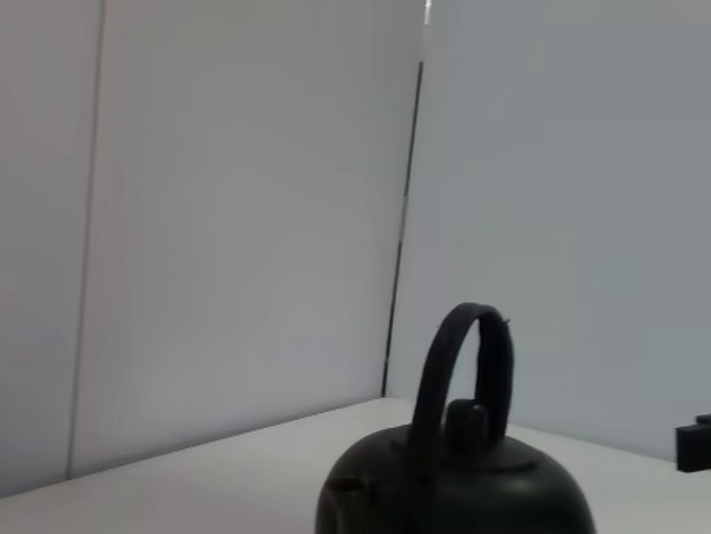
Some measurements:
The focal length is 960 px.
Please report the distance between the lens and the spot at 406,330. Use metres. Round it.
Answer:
Roughly 0.97 metres
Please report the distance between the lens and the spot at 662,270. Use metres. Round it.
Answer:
Roughly 0.85 metres
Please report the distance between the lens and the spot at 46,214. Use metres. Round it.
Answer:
Roughly 0.59 metres
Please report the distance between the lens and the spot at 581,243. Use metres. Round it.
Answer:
Roughly 0.89 metres
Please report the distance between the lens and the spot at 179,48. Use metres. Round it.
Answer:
Roughly 0.66 metres
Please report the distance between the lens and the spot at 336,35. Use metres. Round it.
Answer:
Roughly 0.82 metres
